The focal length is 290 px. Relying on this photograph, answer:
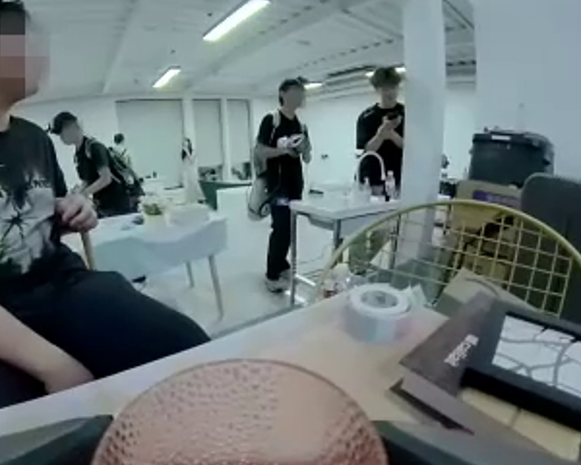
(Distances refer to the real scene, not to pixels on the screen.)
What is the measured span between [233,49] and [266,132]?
2.68 metres

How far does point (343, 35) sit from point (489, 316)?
442.7cm

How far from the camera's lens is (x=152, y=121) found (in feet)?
15.69

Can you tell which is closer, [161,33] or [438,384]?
[438,384]

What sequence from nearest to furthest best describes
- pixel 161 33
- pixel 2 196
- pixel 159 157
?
pixel 2 196
pixel 161 33
pixel 159 157

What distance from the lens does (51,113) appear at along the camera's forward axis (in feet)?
13.00

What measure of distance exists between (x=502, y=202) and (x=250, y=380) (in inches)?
83.35

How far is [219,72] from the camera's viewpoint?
439.7cm

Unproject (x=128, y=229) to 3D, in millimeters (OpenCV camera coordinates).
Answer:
(-980, -37, 1617)

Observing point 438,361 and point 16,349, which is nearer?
point 438,361

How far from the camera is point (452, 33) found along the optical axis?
10.553 feet

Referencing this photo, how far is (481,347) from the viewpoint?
0.18 metres

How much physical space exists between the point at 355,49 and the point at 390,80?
262.0 centimetres

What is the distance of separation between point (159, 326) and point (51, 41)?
3910 millimetres

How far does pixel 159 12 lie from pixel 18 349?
3466 mm

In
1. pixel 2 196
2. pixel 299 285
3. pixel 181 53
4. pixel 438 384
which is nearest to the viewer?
pixel 438 384

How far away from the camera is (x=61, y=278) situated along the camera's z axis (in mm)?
490

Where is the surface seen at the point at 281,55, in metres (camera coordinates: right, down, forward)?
(-0.066, -2.700, 4.206)

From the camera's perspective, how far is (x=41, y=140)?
0.54 m

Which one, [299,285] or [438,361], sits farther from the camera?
[299,285]

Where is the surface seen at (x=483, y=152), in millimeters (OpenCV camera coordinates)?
(1361, -586, 1931)

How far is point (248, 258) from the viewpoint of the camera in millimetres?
2971

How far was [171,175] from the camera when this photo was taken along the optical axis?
5.12 metres
